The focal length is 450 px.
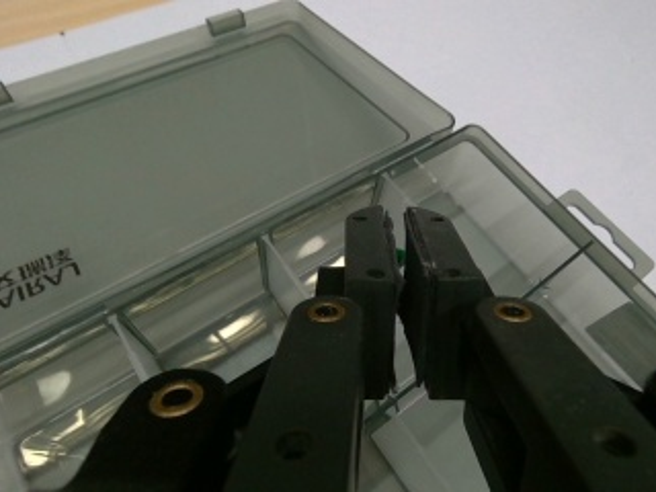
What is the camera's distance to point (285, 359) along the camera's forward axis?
0.213 ft

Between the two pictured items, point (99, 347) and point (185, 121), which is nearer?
point (99, 347)

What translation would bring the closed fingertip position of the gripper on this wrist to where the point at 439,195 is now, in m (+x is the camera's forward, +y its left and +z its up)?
(0.097, -0.038, 0.019)

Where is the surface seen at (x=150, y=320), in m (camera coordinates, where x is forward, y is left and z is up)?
(0.167, 0.064, -0.027)

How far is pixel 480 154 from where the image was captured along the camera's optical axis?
175 mm

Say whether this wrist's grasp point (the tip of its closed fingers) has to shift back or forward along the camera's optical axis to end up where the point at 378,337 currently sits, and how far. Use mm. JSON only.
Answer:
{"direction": "back", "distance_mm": 24}

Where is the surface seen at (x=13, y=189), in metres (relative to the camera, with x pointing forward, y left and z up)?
(0.187, 0.124, 0.022)

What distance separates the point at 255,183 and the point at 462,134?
8.9cm

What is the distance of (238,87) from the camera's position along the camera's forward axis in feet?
0.73

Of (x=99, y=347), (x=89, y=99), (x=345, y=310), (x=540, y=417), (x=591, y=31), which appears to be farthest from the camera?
(x=591, y=31)

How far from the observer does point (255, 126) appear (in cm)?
21.2

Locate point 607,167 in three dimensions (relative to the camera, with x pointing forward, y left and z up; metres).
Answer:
(0.224, -0.149, 0.042)

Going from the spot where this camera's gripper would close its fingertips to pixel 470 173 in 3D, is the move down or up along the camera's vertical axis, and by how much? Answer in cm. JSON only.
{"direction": "up", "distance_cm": 2.6}

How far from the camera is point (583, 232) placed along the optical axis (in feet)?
0.50

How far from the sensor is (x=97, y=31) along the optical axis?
0.796ft

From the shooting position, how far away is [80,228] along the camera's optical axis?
0.18 m

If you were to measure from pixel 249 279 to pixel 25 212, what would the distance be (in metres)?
0.09

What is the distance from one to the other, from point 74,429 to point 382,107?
0.17 meters

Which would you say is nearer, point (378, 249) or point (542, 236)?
point (378, 249)

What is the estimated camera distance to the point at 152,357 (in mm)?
158

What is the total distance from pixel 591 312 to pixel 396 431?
97mm

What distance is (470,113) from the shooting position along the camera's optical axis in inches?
9.26

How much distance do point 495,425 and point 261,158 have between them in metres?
0.16

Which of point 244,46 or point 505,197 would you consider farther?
point 244,46

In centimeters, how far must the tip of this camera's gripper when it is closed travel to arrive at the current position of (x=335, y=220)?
8.6

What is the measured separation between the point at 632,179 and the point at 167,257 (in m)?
0.23

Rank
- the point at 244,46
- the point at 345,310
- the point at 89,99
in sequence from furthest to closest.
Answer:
the point at 244,46 > the point at 89,99 > the point at 345,310
